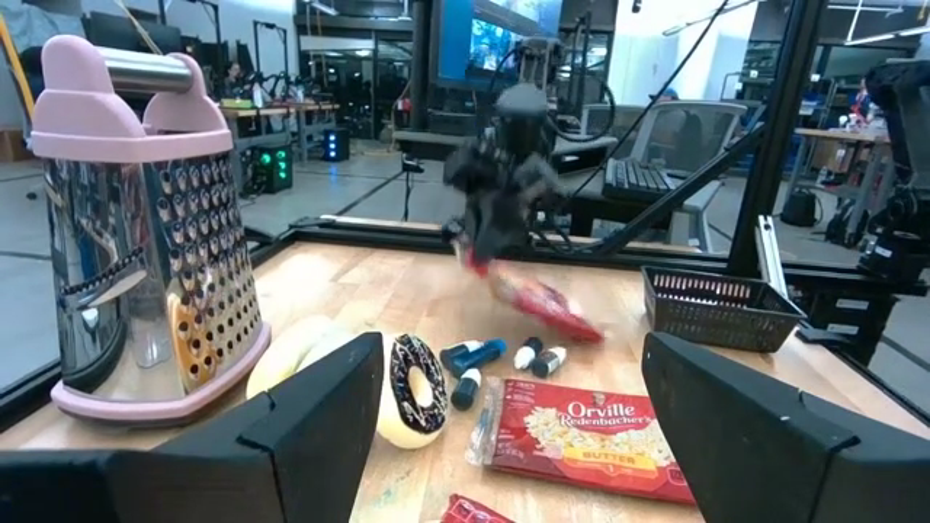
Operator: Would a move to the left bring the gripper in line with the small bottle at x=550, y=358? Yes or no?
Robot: no
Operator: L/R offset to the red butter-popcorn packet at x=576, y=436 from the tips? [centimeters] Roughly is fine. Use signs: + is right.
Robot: +7
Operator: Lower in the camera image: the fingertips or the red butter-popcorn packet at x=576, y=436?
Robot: the red butter-popcorn packet at x=576, y=436
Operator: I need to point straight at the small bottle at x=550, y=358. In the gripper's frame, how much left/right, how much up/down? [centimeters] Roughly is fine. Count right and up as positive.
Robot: (+6, -18)
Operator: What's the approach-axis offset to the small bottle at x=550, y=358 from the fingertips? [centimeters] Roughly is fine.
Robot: 29
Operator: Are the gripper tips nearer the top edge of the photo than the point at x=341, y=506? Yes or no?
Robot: yes
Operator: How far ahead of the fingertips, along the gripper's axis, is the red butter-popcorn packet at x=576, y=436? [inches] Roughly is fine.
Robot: 7
